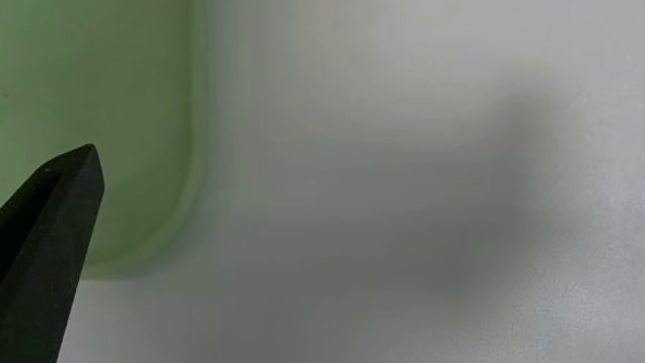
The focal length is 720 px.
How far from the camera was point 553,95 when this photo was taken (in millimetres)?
183

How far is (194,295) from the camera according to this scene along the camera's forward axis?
0.20 m

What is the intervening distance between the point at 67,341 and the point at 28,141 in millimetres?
58

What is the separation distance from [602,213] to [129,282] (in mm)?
127

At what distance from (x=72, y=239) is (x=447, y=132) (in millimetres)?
110

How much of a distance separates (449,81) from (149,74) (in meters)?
0.08

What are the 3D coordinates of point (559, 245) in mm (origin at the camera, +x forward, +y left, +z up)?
(183, -61, -17)

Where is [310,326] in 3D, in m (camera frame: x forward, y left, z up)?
(0.191, 0.003, -0.039)

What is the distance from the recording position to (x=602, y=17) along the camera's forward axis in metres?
0.18

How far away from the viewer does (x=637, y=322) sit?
18.1 centimetres

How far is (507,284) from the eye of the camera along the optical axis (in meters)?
0.18

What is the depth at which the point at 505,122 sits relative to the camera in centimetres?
18.4

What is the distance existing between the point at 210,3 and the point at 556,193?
0.341ft

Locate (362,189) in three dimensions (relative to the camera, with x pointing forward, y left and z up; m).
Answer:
(0.189, -0.011, -0.002)

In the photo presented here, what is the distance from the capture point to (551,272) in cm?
18.3

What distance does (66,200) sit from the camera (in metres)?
0.10

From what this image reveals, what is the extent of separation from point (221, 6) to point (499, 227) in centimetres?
9.4

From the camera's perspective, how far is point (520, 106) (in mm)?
184
